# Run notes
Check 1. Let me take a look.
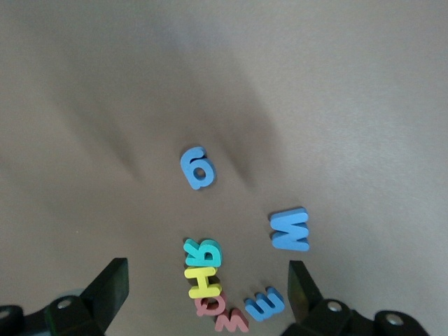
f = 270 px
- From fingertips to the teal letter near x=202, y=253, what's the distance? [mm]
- 89mm
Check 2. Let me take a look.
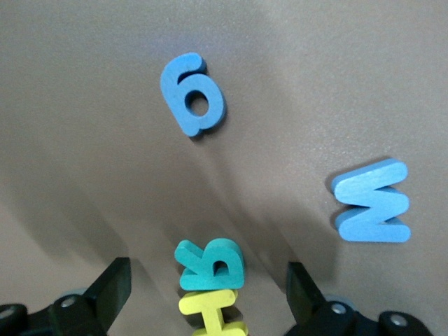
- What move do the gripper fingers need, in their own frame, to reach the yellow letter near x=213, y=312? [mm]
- right 4mm, then down 11mm, then back 22mm
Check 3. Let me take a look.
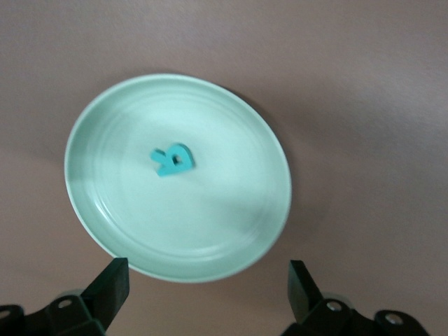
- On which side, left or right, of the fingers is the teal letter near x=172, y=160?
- left
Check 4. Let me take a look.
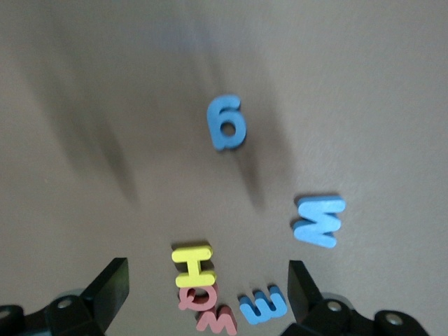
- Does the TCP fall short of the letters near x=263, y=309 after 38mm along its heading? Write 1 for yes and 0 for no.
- 1
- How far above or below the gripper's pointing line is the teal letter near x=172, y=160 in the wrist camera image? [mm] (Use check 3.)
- up 65mm
